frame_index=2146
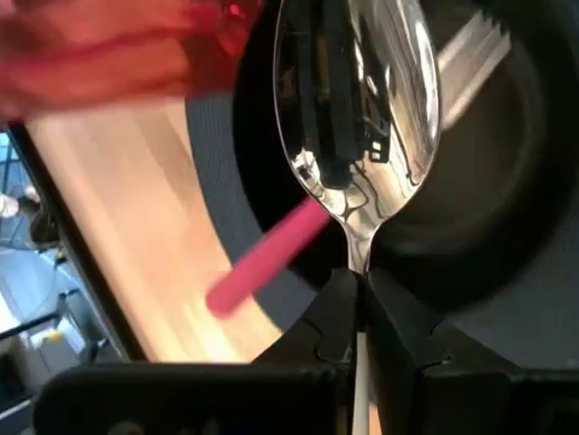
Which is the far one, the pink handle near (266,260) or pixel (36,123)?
pixel (36,123)

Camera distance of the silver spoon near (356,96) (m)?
approx. 0.105 m

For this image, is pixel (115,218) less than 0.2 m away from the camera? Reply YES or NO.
NO

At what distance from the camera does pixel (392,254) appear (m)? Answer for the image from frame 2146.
approx. 0.232 m

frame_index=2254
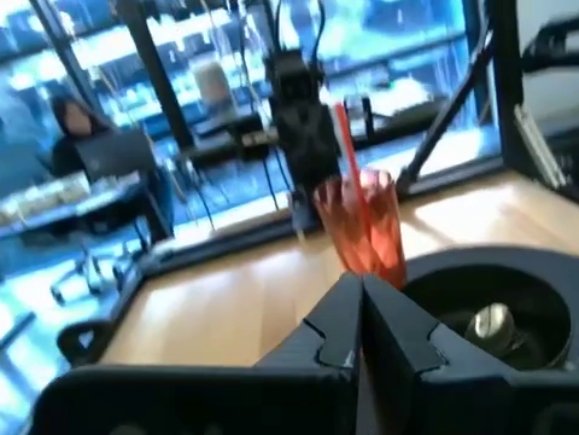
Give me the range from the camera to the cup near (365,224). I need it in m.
approx. 0.397 m

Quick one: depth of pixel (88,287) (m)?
approx. 3.118 m

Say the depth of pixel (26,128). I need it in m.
approx. 3.222 m

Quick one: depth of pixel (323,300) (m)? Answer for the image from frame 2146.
approx. 0.083 m

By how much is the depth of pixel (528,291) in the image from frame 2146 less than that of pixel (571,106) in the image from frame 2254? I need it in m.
0.549 m

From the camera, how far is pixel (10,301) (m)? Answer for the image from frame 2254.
approx. 3.332 m

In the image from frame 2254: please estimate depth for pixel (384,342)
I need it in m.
approx. 0.074 m

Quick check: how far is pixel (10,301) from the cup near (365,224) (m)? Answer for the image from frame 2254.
approx. 3.807 m

